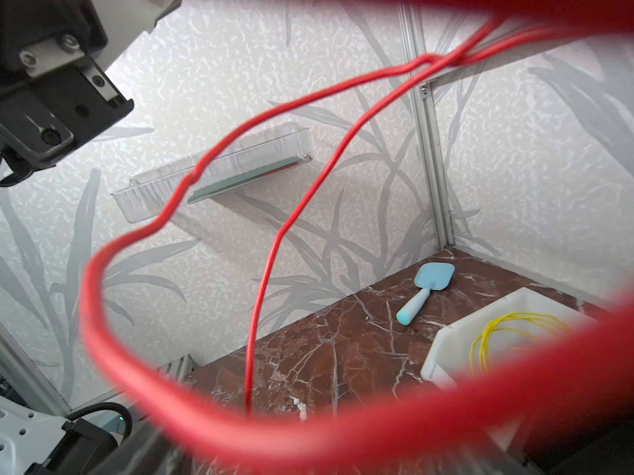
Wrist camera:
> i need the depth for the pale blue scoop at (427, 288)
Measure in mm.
Looks like 566 mm.
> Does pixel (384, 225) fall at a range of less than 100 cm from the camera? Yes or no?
yes
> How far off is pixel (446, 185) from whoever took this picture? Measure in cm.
Close to 69.1 cm.
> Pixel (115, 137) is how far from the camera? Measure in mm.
509 mm, roughly.
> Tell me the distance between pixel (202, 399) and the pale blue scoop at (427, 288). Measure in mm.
Looks like 492 mm.
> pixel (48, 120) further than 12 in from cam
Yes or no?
no
